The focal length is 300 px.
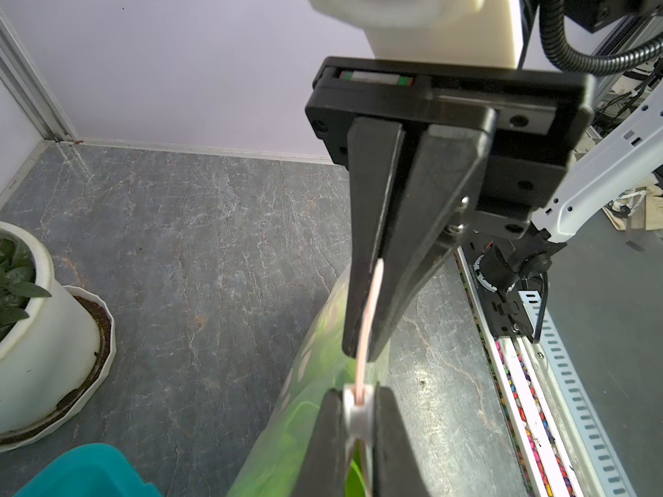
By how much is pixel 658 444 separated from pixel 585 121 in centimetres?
57.1

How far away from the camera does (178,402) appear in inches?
14.33

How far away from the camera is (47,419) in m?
0.340

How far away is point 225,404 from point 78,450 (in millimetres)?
142

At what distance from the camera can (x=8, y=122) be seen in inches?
20.05

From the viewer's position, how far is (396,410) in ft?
0.270

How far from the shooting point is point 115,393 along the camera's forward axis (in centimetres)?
36.3

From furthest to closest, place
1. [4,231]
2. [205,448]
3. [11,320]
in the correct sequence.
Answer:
1. [205,448]
2. [4,231]
3. [11,320]

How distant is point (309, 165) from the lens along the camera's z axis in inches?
23.72

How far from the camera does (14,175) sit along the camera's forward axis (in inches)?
20.02

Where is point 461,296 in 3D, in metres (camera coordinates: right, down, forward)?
(0.216, 0.074, 0.483)

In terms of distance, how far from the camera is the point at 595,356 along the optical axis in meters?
0.454

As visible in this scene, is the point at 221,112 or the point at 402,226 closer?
the point at 402,226

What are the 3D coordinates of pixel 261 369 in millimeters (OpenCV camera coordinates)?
(-87, 142, 392)

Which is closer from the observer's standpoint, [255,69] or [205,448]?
[205,448]

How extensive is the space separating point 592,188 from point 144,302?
0.568m

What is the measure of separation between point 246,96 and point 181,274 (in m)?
0.309

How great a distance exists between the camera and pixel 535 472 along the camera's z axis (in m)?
0.366

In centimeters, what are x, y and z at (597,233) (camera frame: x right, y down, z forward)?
(56.7, -3.1, 60.1)

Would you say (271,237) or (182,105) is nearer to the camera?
(271,237)

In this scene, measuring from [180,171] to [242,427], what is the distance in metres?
0.410

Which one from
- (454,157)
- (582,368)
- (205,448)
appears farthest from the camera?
(582,368)

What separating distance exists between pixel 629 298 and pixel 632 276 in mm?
59
